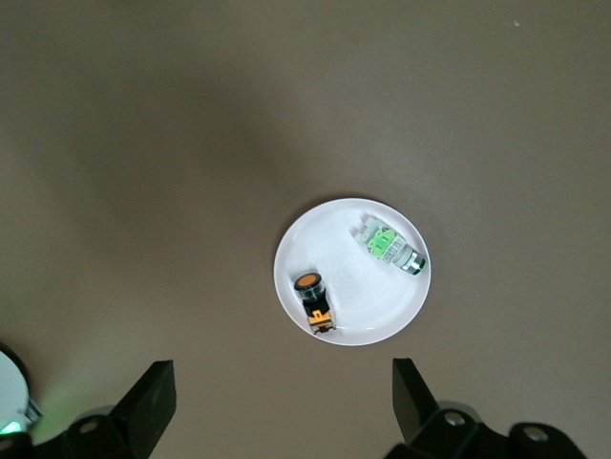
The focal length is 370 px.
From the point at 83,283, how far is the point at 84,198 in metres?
0.114

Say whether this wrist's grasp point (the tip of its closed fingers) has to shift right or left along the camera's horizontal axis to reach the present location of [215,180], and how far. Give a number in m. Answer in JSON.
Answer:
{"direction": "left", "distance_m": 0.099}

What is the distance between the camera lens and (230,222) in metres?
0.449

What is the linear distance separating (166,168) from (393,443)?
18.52 inches

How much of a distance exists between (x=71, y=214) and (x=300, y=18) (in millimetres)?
362

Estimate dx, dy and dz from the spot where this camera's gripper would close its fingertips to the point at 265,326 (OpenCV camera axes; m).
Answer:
(-0.044, 0.064, 0.314)

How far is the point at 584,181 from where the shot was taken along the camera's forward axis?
41.0 centimetres

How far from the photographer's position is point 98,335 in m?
0.499

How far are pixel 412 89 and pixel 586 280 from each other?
1.006 ft

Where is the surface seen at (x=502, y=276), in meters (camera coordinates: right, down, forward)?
(0.234, 0.055, 0.442)

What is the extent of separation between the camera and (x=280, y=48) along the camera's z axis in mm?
399

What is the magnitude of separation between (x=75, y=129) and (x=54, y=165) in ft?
0.178

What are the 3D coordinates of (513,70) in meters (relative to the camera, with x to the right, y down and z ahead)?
(0.218, -0.170, 0.388)

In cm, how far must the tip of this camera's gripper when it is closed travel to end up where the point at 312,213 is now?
27.6

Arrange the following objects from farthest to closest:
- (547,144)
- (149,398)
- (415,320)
1. (415,320)
2. (547,144)
3. (149,398)

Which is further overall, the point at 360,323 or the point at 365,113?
the point at 360,323

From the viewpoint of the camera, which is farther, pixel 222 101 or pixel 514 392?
pixel 514 392

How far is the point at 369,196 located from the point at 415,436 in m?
0.349

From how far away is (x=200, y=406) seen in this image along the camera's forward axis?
1.688ft

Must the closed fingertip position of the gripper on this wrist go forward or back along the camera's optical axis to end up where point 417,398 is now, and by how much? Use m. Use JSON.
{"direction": "back", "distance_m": 0.047}

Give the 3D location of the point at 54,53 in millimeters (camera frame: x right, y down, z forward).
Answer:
(-287, -202, 415)

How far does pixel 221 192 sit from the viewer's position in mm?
441

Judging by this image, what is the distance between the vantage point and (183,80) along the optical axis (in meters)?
0.413

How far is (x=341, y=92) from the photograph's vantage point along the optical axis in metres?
0.405

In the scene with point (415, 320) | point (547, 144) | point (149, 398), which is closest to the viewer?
point (149, 398)

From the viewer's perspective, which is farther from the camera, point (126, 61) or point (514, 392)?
point (514, 392)

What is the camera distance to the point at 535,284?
44.1cm
